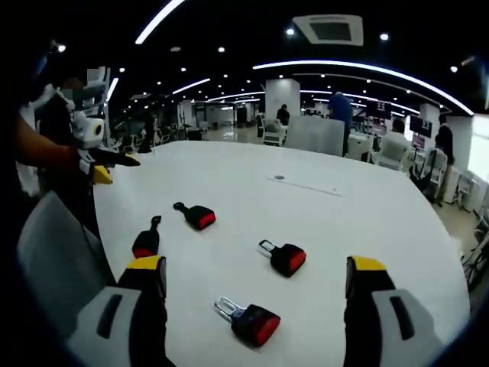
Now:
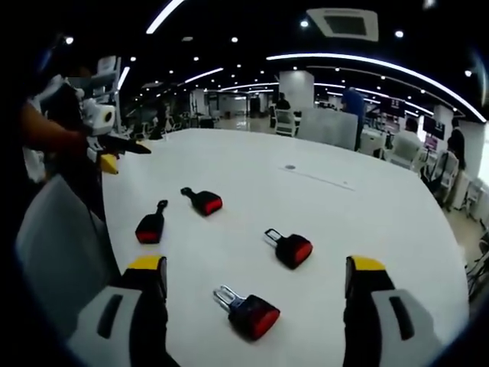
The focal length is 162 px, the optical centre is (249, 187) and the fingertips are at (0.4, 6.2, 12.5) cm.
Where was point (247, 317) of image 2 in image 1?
[249, 326]
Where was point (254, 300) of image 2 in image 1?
[254, 309]
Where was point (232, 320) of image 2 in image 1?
[235, 330]
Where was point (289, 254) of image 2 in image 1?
[284, 263]
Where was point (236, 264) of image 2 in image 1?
[233, 276]
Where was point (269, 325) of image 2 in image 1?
[270, 332]
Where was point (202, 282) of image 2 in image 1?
[202, 294]
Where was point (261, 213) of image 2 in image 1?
[253, 225]
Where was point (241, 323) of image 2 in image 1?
[244, 332]
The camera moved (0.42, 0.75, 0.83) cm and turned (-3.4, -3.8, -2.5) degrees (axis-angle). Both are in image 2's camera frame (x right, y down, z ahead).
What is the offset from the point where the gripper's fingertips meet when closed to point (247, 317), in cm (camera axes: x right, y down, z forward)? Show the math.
Match in image 1: (249, 326)
Lens distortion: too large to triangulate
Estimated depth ≈ 13.7 cm
Right of the camera ≈ -0.3 cm
Down from the camera ≈ 14.5 cm
Offset = (right, down, depth) − fingertips = (-0.3, 14.5, 13.7) − (0.4, 6.2, 12.5) = (-0.7, 8.3, 1.2) cm
If I closed now, would that point be between the fingertips? no
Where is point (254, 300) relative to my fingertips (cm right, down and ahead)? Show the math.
Match in image 1: (254, 309)
Lens distortion: too large to triangulate
Estimated depth ≈ 16.0 cm
Right of the camera ≈ 0.5 cm
Down from the camera ≈ 13.4 cm
Offset = (right, down, depth) − fingertips = (0.5, 13.4, 16.0) − (0.4, 6.2, 12.5) = (0.1, 7.2, 3.5) cm
If I closed now, would that point be between the fingertips? no
